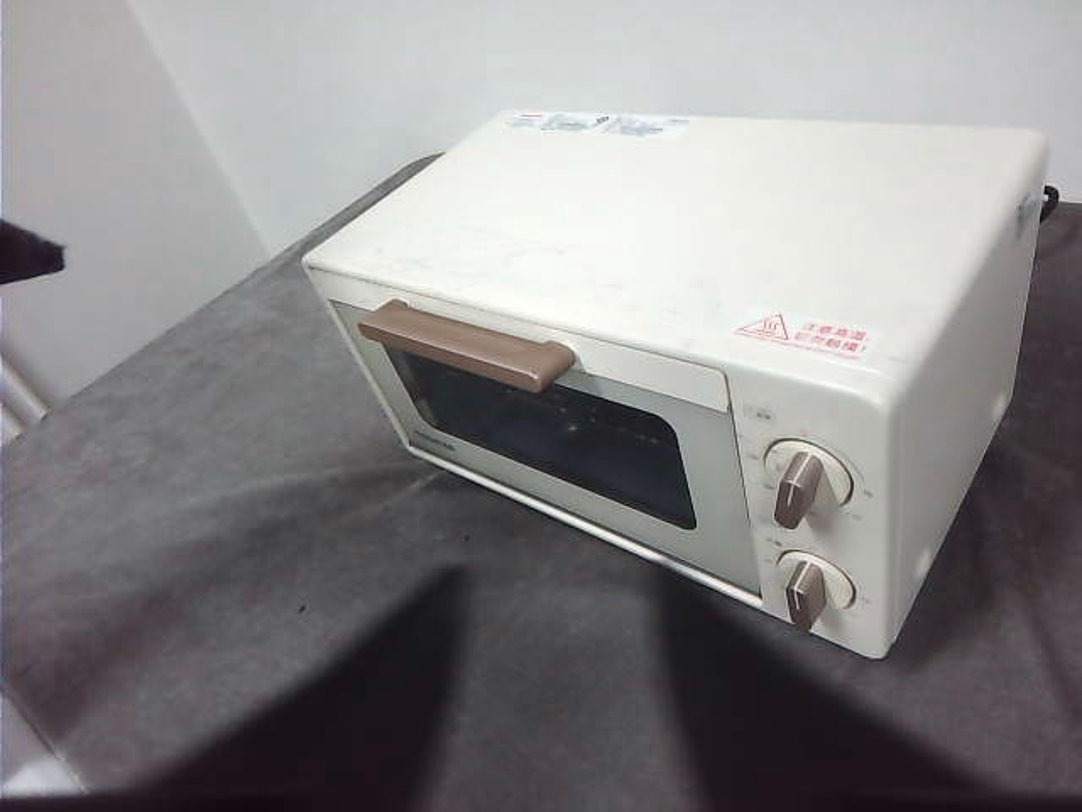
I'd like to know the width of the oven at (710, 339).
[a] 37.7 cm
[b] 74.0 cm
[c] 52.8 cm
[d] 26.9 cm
[d] 26.9 cm
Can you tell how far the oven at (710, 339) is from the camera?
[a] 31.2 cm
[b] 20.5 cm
[a] 31.2 cm
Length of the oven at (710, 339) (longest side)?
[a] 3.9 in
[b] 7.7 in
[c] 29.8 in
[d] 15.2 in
[d] 15.2 in
